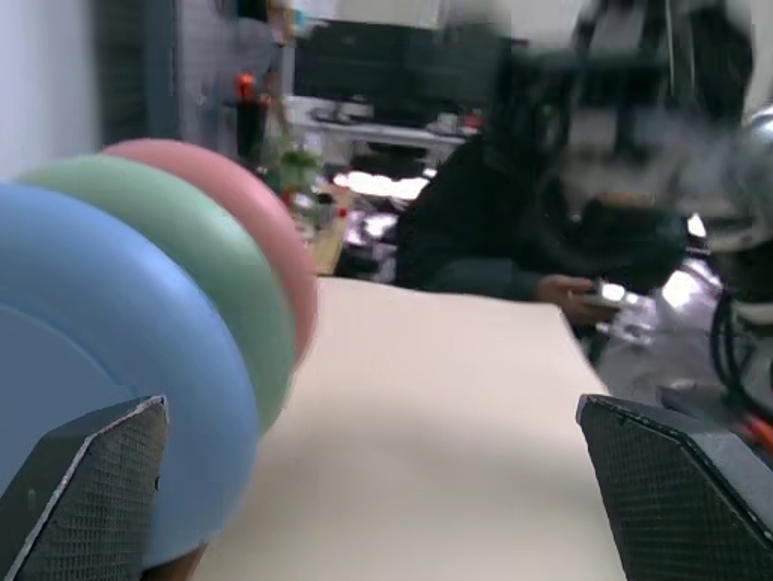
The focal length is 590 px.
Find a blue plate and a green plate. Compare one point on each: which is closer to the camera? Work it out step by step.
Blue plate: at (35, 346), depth ≈ 21.6 cm
Green plate: at (200, 243), depth ≈ 27.0 cm
Comparison: 21.6 < 27.0
Closer to the camera: blue plate
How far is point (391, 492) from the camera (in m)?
0.398
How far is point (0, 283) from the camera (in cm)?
20.7
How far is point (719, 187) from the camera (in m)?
0.302
